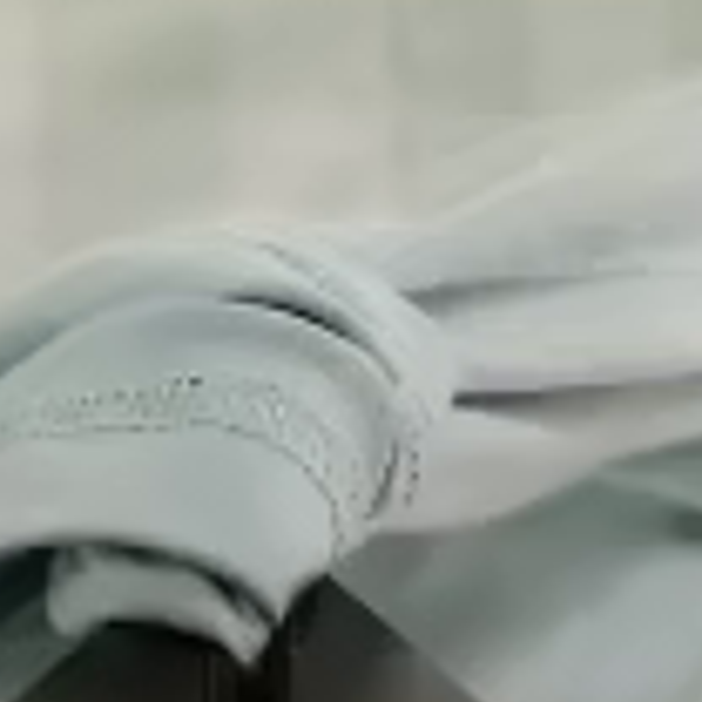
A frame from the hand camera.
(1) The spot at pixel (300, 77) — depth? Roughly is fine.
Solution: 33 cm
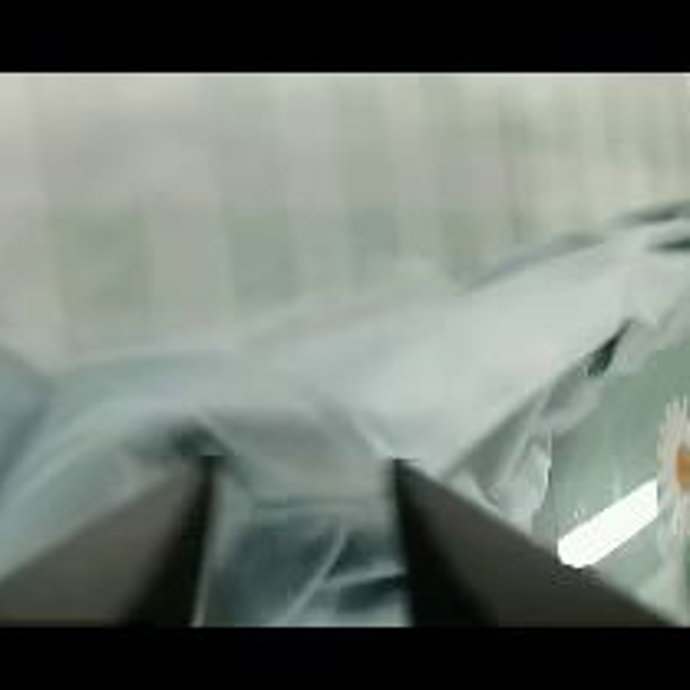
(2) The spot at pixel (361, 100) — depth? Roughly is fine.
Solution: 39 cm
